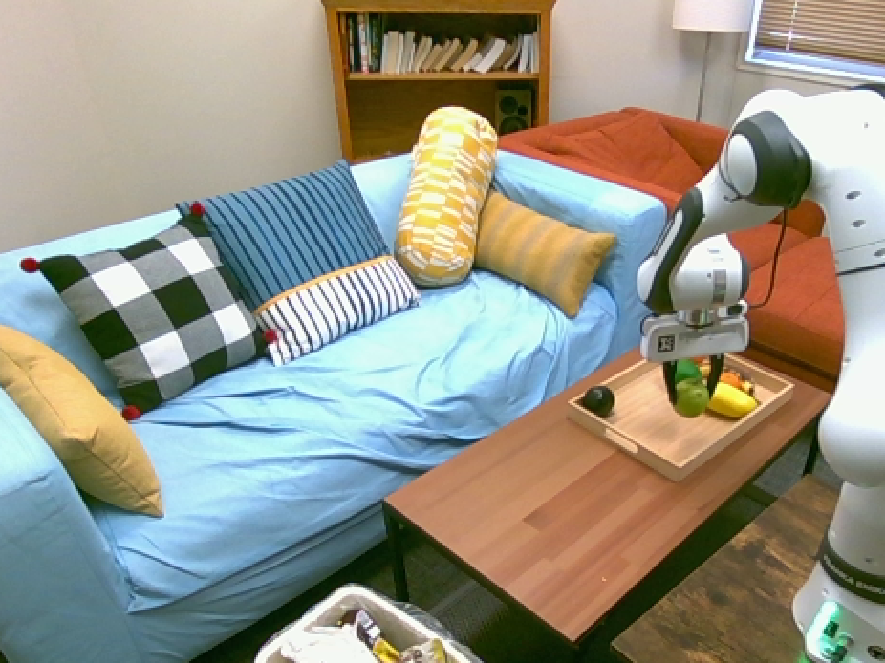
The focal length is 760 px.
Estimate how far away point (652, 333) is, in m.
1.357
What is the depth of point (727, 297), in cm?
122.3
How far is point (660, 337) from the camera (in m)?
1.363
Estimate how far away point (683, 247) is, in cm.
111.1
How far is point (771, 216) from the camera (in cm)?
103.8
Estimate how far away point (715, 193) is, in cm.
104.5
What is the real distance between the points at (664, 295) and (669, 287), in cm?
1.5
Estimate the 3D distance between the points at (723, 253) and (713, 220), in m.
0.173
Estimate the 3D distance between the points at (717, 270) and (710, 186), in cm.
18.2
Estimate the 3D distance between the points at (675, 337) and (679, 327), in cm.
2.0
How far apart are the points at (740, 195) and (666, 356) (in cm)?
41.5
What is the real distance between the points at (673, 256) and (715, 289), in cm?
11.5
